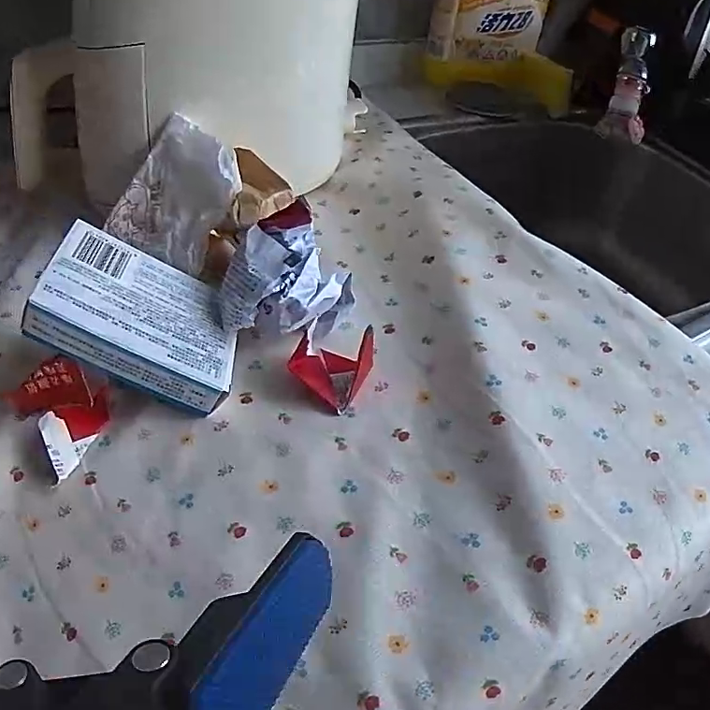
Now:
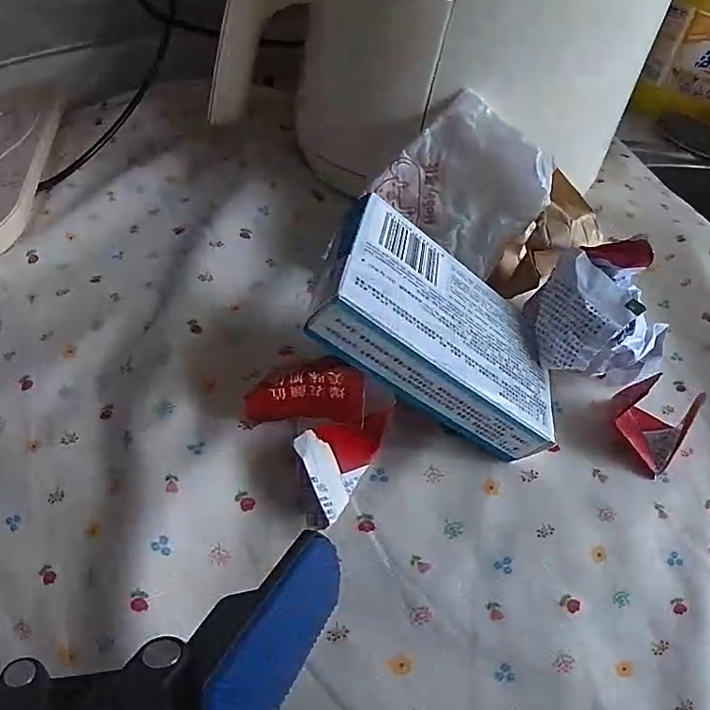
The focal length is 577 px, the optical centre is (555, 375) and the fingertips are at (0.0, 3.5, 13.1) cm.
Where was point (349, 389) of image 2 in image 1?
[73, 375]
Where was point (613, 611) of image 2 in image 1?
[276, 535]
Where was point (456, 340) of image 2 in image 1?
[130, 319]
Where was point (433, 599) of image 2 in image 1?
[129, 531]
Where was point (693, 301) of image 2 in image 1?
[417, 248]
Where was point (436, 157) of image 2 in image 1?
[158, 177]
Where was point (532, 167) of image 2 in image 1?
[216, 165]
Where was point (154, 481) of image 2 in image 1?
out of view
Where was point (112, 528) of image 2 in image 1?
out of view
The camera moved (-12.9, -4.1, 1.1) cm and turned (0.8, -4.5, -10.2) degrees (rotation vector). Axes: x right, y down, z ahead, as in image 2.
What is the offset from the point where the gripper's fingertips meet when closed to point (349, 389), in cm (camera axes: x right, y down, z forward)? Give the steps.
In image 1: (73, 375)
Lens distortion: too large to triangulate
Depth: about 20.5 cm
Right of the camera: about -7.7 cm
Down from the camera: about 0.5 cm
Offset = (right, down, depth) - fingertips = (-7.7, 0.5, 20.5) - (0.0, 3.5, 13.1) = (-7.7, -3.0, 7.4) cm
Would the fingertips close on that exact spot? no
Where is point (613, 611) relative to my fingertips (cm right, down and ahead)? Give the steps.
In image 1: (276, 535)
Lens distortion: too large to triangulate
Depth: about 20.5 cm
Right of the camera: about 2.2 cm
Down from the camera: about 8.9 cm
Offset = (right, down, depth) - fingertips = (2.2, 8.9, 20.5) - (0.0, 3.5, 13.1) = (2.2, 5.4, 7.4) cm
Would the fingertips close on that exact spot? no
